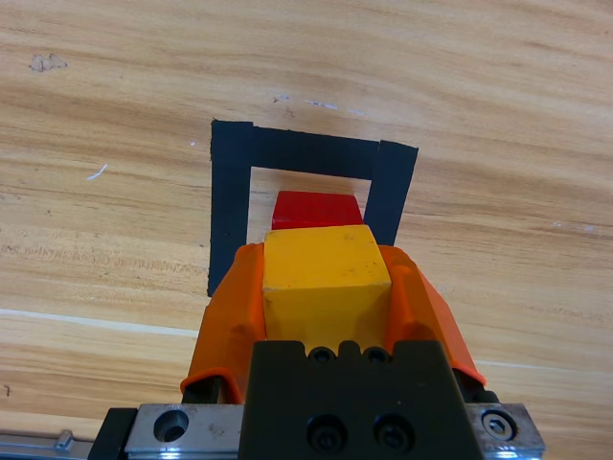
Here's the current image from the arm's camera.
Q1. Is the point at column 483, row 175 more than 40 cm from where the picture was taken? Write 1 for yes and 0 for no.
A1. 0

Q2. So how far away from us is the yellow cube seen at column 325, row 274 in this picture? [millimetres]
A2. It's about 116 mm away.

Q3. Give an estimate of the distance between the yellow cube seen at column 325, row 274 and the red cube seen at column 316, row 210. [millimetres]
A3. Roughly 63 mm.

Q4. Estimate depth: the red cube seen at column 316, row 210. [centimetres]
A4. It's about 17.5 cm away.

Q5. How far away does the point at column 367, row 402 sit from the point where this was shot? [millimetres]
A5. Looks like 68 mm.

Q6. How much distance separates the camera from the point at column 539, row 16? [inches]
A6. Looks like 6.4 in.

